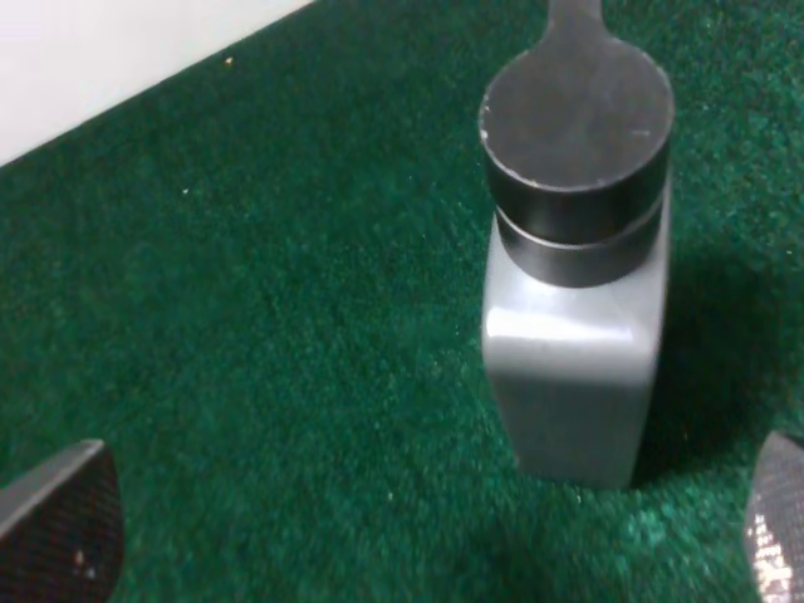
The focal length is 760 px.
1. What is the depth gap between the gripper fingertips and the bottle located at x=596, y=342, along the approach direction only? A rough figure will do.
Roughly 5 cm
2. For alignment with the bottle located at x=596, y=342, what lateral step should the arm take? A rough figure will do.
Right by 4 cm
